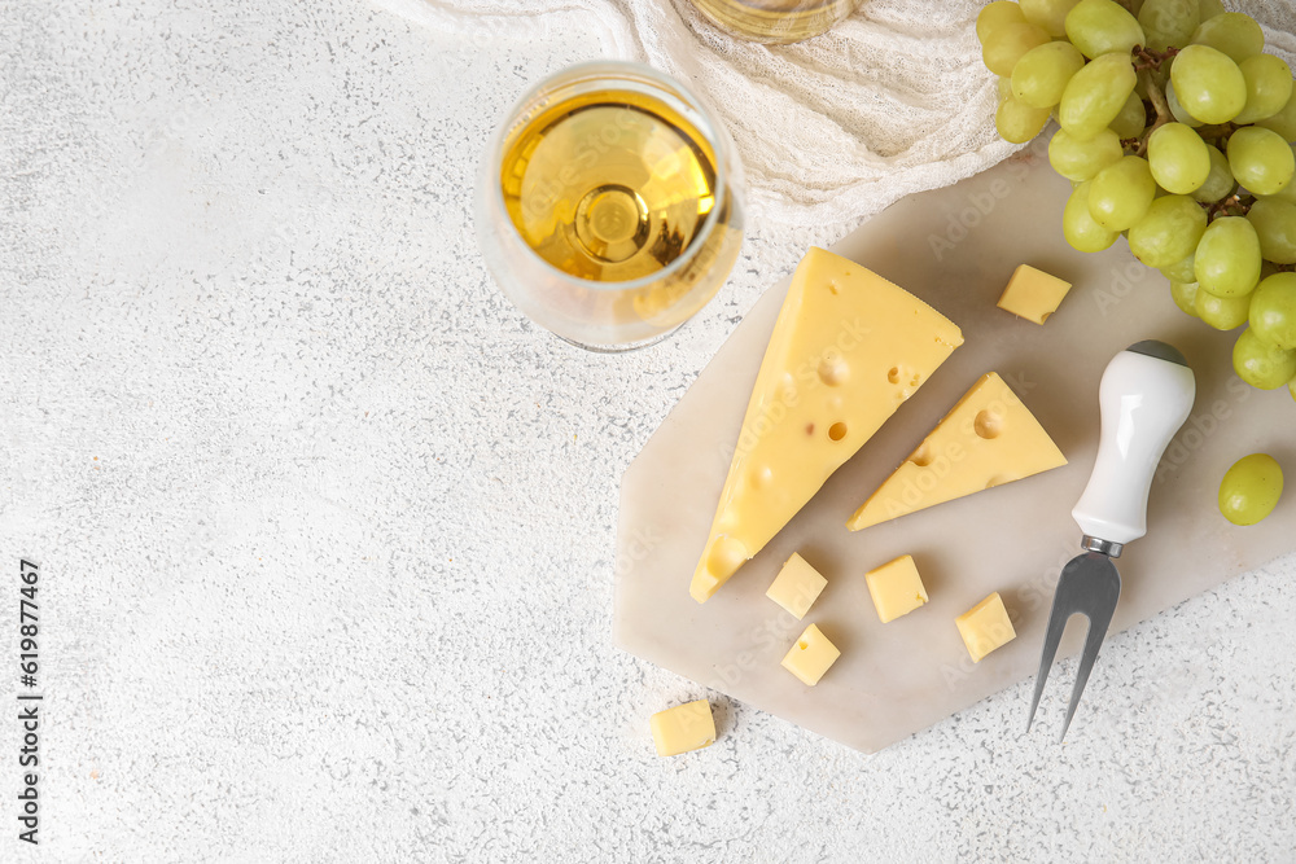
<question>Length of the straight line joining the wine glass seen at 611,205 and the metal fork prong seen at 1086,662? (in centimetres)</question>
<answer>Roughly 25.0 centimetres.</answer>
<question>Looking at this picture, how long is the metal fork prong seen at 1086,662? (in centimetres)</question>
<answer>Roughly 5.7 centimetres.</answer>
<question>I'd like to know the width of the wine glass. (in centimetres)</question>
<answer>Roughly 8.5 centimetres.</answer>
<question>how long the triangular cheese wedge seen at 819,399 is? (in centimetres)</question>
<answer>Roughly 13.9 centimetres.</answer>
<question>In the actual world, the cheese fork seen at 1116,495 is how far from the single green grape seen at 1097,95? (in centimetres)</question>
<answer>Roughly 14.7 centimetres.</answer>
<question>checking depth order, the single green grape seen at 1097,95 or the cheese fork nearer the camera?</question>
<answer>The single green grape.</answer>
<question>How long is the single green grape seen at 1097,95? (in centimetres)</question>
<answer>Roughly 3.1 centimetres.</answer>
